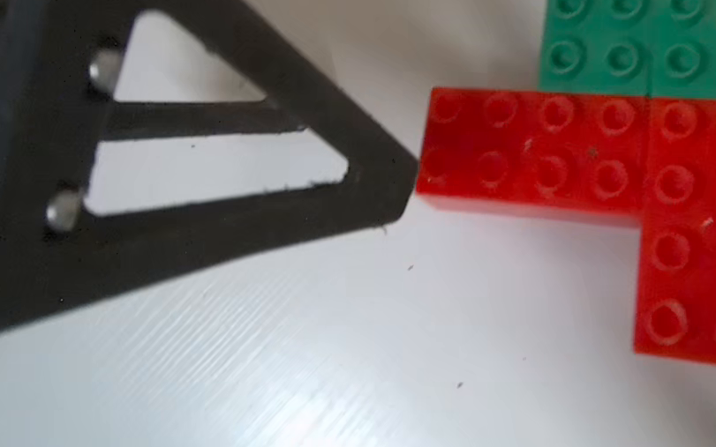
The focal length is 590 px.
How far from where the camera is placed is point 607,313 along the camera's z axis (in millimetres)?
175

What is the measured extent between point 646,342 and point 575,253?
47 mm

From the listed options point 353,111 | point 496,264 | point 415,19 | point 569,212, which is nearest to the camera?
point 353,111

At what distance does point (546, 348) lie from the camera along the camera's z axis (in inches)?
7.11

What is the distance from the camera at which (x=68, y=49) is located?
0.346 ft

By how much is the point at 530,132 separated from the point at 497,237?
4.0 centimetres

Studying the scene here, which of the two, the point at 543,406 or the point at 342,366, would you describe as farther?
the point at 342,366

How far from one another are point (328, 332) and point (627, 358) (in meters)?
0.099

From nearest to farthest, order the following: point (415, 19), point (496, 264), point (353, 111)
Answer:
point (353, 111) < point (496, 264) < point (415, 19)

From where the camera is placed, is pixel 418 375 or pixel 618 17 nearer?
pixel 618 17

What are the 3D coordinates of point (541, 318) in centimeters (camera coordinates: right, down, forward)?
(5.9, 2.8, 18.3)

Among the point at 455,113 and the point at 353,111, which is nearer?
the point at 353,111

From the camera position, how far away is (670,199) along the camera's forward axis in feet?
0.459

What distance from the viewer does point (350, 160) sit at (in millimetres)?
144

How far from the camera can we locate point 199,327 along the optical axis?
0.233 m

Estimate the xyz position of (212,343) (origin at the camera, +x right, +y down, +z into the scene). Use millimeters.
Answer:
(-48, 38, 229)

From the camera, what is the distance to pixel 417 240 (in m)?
0.205

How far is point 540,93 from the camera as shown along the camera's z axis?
16.5 cm

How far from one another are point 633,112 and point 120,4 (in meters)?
0.123

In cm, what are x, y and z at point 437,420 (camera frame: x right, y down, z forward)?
(2.7, 5.7, 19.1)

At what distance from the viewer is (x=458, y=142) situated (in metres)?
0.175

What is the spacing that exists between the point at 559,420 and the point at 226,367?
116 millimetres

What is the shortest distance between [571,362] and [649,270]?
46 mm
